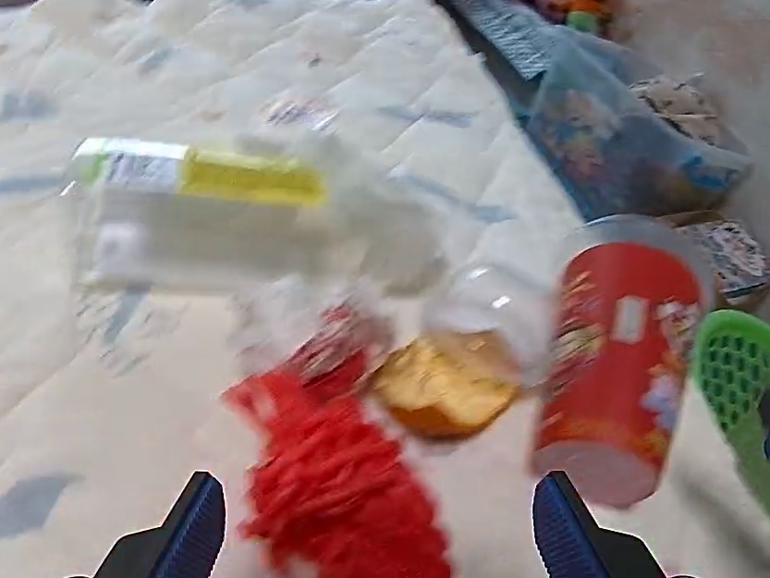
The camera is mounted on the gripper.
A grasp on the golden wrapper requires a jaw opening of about 60 mm.
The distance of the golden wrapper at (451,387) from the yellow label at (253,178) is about 124 mm.
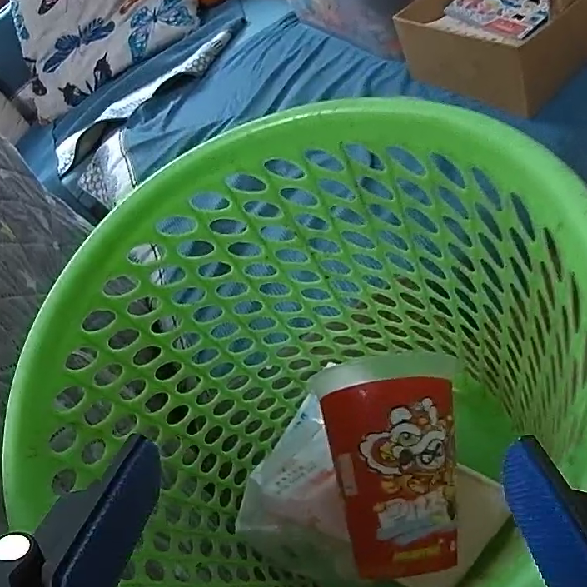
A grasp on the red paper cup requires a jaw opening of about 64 mm.
